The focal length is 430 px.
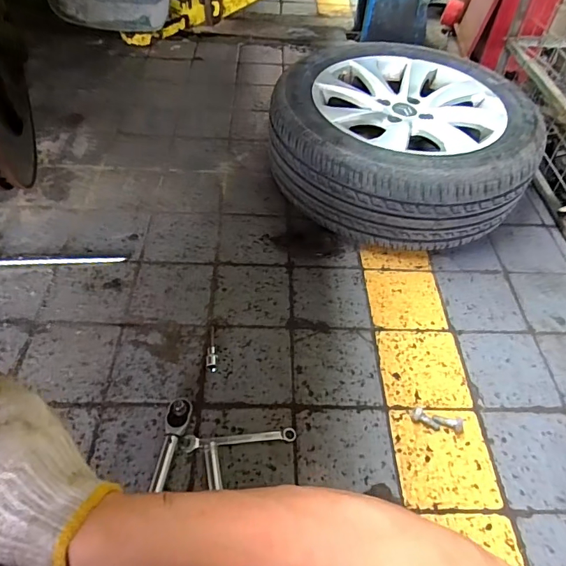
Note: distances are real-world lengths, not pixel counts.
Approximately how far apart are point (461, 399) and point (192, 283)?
1.764 feet

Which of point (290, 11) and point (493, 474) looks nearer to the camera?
point (493, 474)

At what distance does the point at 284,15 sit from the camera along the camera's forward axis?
180.3 centimetres

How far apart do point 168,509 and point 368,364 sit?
0.550 m

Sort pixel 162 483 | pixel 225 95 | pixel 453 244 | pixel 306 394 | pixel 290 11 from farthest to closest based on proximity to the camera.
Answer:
pixel 290 11 > pixel 225 95 > pixel 453 244 > pixel 306 394 > pixel 162 483

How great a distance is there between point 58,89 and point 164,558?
4.650 ft

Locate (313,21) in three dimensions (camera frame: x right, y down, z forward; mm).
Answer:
(125, -1081, 1784)

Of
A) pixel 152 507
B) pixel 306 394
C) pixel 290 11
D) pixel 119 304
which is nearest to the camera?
pixel 152 507

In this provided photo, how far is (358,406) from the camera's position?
0.717 metres

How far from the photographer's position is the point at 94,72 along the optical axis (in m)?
1.384

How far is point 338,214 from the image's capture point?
900 millimetres

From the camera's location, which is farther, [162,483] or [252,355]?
[252,355]

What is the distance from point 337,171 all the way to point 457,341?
395 mm

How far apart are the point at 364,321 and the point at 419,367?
128 mm

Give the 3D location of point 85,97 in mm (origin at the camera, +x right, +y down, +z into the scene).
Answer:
(-583, -549, 1272)

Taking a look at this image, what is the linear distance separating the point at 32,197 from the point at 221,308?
54.7 cm

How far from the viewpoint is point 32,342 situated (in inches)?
29.77

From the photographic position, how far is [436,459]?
0.670 meters

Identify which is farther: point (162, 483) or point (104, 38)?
point (104, 38)

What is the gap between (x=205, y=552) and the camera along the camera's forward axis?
26.7 centimetres

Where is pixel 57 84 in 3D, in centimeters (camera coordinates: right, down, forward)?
(-69.2, -61.0, 132.3)

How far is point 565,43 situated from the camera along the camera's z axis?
1.083m

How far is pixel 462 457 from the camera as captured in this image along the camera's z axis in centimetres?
67.3
